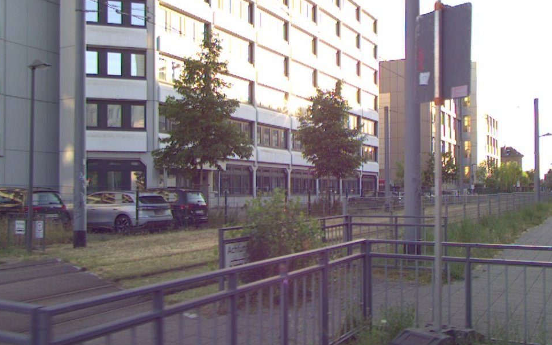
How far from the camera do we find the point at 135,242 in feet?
52.9

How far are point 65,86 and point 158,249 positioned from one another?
81.6 ft

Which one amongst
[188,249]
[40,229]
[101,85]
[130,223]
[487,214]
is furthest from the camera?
[101,85]

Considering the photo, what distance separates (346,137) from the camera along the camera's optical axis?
35670mm

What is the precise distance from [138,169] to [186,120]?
1296cm

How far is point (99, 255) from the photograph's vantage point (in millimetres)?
12653

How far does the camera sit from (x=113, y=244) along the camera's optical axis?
15.7 m

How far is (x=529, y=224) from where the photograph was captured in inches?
775

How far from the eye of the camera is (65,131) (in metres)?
35.6

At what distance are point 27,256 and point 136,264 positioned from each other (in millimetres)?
3070

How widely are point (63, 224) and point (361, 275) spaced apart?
36.4 feet

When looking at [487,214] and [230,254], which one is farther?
[487,214]

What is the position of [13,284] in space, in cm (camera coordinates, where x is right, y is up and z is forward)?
(-409, -168, 891)

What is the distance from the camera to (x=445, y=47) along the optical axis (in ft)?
15.6

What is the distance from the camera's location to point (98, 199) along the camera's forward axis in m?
17.4

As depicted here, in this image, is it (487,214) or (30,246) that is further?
(487,214)

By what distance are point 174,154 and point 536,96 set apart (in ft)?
68.5

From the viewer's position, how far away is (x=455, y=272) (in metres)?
9.27

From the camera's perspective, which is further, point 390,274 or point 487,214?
point 487,214

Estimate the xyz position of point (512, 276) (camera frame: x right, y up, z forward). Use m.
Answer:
(3.89, -1.65, 9.32)

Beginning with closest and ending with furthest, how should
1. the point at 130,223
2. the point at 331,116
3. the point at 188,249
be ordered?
the point at 188,249, the point at 130,223, the point at 331,116

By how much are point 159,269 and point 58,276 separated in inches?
66.2

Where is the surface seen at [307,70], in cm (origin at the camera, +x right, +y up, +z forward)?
(309, 963, 5603)
